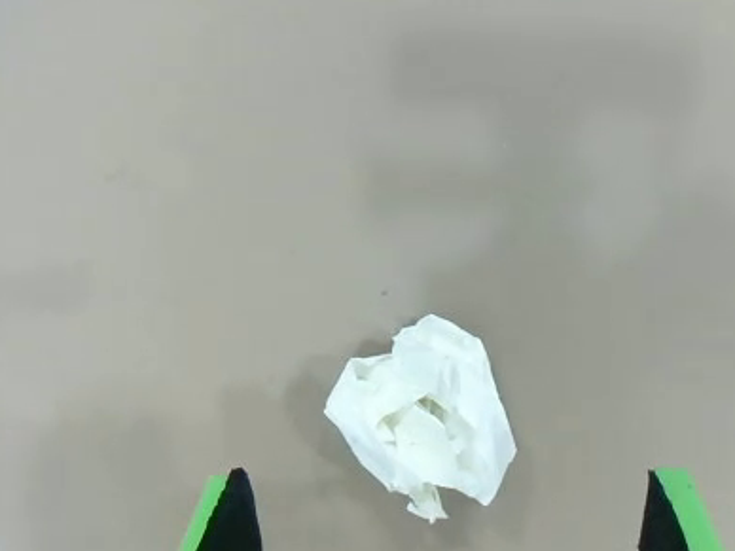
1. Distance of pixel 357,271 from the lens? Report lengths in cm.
18.4cm.
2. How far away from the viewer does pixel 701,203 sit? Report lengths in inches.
6.5in.
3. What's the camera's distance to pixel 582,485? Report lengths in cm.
17.9cm.
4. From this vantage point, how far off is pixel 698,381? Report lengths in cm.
16.9cm.
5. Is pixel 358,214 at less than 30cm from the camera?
Yep.
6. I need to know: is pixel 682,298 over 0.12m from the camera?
Yep.
